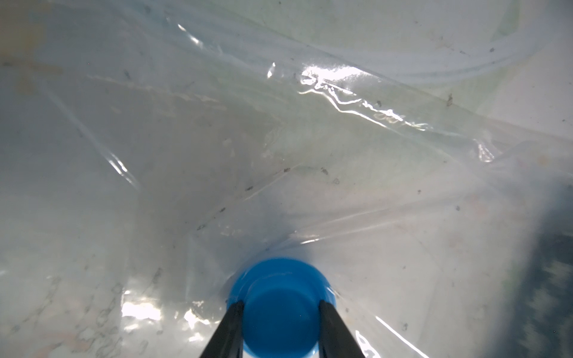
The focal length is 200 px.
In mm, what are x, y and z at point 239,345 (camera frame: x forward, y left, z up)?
(65, 14, -49)

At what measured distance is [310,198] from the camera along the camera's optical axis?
4.35 inches

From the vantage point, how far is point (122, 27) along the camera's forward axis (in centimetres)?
9.0

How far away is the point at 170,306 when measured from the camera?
0.10m

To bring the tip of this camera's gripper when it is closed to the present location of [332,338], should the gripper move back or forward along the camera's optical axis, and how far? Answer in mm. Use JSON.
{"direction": "back", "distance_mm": 22}

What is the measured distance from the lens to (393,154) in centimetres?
11.6

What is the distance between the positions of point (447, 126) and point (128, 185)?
17.8cm

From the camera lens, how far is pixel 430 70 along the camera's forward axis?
11.6 centimetres

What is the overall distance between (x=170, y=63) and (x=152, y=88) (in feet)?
0.05

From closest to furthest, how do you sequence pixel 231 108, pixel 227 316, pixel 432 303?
1. pixel 227 316
2. pixel 231 108
3. pixel 432 303

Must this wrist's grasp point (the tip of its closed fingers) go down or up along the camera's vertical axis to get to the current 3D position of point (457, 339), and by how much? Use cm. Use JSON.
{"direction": "down", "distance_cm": 4.7}

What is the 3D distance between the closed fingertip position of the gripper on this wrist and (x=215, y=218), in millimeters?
49

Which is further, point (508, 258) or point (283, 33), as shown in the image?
point (508, 258)

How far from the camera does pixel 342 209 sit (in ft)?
0.37

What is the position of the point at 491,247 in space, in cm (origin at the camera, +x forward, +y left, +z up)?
(13.2, -13.8, -3.9)

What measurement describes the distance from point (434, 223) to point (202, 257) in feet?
0.45

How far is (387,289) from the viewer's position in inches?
4.82

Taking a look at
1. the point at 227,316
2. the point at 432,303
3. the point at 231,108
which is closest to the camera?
the point at 227,316

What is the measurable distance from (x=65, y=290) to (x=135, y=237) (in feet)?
0.13

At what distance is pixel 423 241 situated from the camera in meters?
0.12

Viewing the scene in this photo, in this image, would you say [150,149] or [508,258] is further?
[508,258]

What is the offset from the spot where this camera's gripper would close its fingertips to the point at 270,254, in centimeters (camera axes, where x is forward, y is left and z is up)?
(1.4, 0.7, 1.4)

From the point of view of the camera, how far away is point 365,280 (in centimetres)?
12.0

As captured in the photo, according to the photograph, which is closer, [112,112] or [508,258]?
[112,112]

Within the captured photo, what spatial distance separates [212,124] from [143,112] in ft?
0.10

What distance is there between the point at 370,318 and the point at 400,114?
115mm

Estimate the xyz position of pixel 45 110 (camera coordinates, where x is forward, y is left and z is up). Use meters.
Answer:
(0.088, 0.105, 0.030)
